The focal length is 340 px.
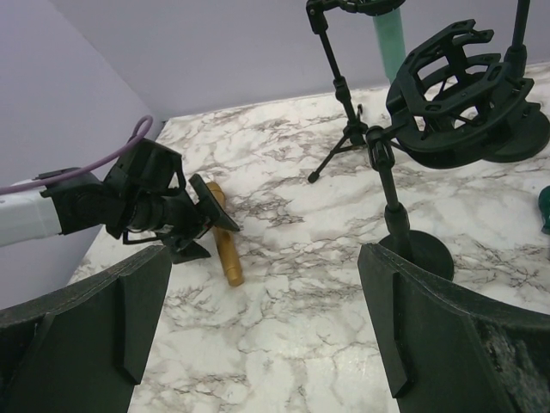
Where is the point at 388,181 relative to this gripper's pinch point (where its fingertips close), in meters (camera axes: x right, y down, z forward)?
(0.110, -0.044, 0.166)

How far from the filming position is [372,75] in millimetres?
695

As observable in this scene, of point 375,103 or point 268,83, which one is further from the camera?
point 268,83

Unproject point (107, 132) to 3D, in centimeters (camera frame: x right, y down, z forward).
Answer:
(-45.4, -20.4, 89.7)

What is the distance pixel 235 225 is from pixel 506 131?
427 mm

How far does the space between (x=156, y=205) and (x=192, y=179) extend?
0.392 ft

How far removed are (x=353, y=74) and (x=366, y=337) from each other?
526mm

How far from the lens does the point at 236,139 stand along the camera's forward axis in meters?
0.806

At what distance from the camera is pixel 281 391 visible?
446mm

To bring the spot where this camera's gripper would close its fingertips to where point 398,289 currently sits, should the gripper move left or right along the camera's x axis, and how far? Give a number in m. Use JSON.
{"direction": "right", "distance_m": 0.043}

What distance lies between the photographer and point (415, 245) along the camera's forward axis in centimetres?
46.2

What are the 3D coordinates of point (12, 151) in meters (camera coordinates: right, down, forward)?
(-0.566, -0.121, 0.712)

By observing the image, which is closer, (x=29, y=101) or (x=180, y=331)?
(x=180, y=331)

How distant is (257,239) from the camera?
60.7 cm

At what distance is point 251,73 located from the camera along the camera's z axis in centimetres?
79.0

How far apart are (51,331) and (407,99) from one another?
0.788 ft

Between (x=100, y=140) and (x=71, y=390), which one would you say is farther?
(x=100, y=140)

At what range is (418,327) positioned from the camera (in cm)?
9.0

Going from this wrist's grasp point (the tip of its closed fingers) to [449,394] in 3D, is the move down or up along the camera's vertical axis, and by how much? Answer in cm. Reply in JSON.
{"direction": "down", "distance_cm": 2.2}

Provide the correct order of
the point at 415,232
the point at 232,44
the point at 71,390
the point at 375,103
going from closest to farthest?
the point at 71,390
the point at 415,232
the point at 375,103
the point at 232,44

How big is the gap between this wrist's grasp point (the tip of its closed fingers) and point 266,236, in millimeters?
456

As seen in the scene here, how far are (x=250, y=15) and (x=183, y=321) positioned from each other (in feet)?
1.942

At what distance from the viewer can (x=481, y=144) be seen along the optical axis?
221 mm

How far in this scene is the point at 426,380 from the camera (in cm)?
8.5

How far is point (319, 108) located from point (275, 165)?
168 mm

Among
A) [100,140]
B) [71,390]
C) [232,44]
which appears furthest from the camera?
[100,140]

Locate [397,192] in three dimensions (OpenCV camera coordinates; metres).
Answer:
(0.192, -0.026, 0.539)
